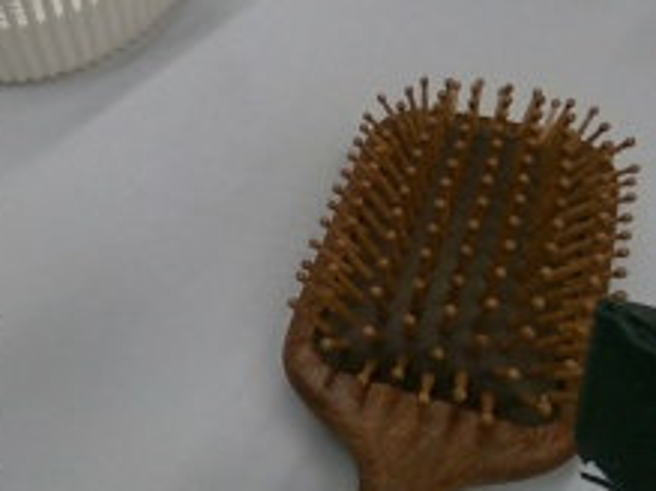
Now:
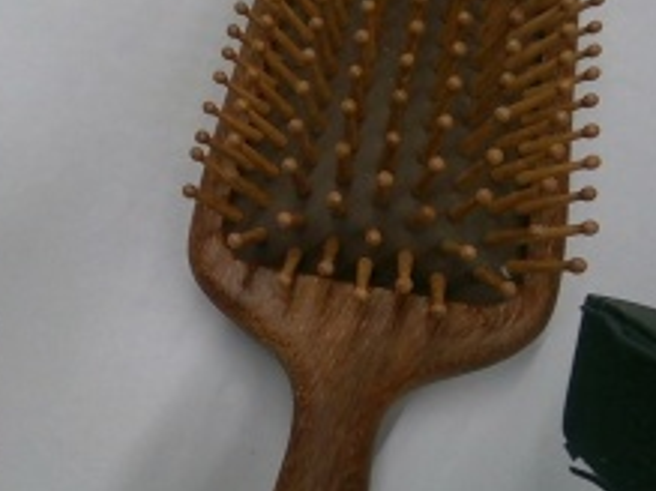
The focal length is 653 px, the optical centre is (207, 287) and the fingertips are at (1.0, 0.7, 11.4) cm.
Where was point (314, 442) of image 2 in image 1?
out of view
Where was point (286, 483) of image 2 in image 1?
out of view
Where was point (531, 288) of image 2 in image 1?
[566, 417]
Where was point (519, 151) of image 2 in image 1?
[561, 305]
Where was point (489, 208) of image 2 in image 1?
[533, 345]
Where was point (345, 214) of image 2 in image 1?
[415, 336]
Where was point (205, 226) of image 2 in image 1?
[299, 333]
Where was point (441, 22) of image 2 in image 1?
[502, 200]
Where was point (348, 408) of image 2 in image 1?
out of view
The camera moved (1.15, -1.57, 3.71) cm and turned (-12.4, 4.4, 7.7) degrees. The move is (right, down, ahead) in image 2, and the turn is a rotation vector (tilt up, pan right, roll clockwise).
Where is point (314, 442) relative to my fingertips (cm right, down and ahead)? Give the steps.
In image 1: out of view, so can't triangulate
Depth: about 13.3 cm
Right of the camera = (x - centre x) * depth / focal length = (314 - 207) * 13.3 / 653 = 2.2 cm
Down from the camera = (y - centre y) * depth / focal length = (442 - 287) * 13.3 / 653 = 3.2 cm
Offset = (right, down, depth) - fingertips = (2.2, 3.2, 13.3) - (1.0, 0.7, 11.4) = (1.2, 2.5, 1.9) cm
Between the fingers? no
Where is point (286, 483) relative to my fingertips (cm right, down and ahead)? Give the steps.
In image 1: out of view, so can't triangulate
Depth: about 13.2 cm
Right of the camera = (x - centre x) * depth / focal length = (286 - 207) * 13.2 / 653 = 1.6 cm
Down from the camera = (y - centre y) * depth / focal length = (483 - 287) * 13.2 / 653 = 4.0 cm
Offset = (right, down, depth) - fingertips = (1.6, 4.0, 13.2) - (1.0, 0.7, 11.4) = (0.6, 3.3, 1.8) cm
Between the fingers? no
